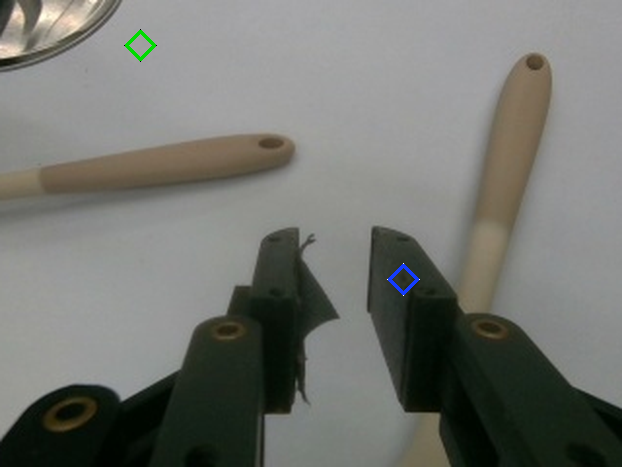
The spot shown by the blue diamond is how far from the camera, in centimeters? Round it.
about 8 cm

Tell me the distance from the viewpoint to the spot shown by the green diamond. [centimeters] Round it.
about 27 cm

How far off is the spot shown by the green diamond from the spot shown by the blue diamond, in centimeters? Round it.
about 27 cm

